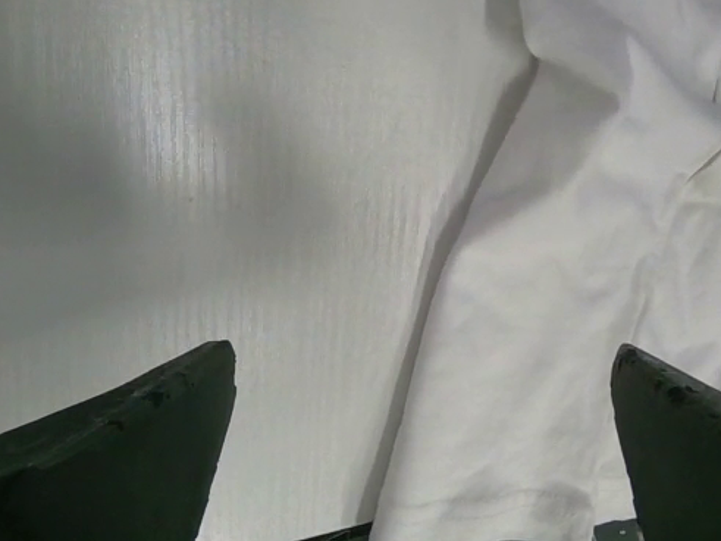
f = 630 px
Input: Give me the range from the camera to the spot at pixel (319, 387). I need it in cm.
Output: That's 20.6 cm.
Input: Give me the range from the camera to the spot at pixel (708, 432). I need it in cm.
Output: That's 9.3 cm.
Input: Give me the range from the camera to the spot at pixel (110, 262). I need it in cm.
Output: That's 17.0 cm.
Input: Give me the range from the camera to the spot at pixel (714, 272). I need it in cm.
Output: That's 26.4 cm.
